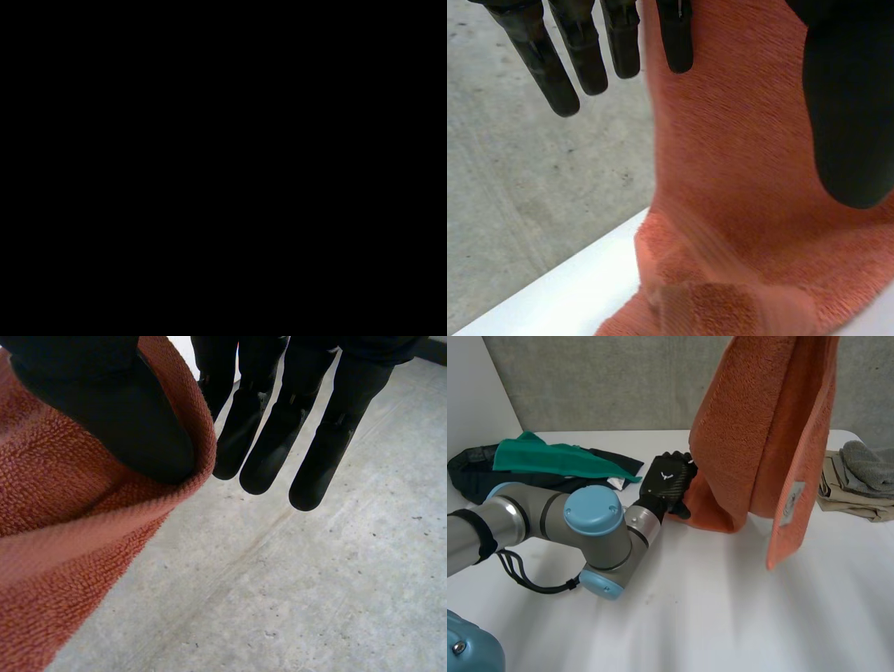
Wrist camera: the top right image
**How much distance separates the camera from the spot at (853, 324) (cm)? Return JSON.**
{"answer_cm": 15.0}

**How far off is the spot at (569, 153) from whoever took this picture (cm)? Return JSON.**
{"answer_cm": 58.2}

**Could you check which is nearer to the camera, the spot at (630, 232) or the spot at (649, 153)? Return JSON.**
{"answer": "spot at (630, 232)"}

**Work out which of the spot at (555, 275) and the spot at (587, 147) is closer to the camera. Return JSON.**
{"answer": "spot at (555, 275)"}

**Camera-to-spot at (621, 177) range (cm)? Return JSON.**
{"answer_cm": 62.8}

